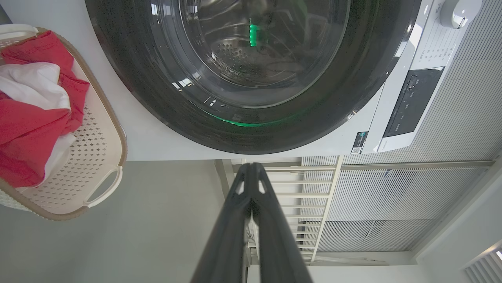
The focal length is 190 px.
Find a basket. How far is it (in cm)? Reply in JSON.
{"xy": [58, 201], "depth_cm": 37.2}
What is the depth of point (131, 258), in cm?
70.5
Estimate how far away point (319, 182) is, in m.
1.66
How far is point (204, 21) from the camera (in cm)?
36.2
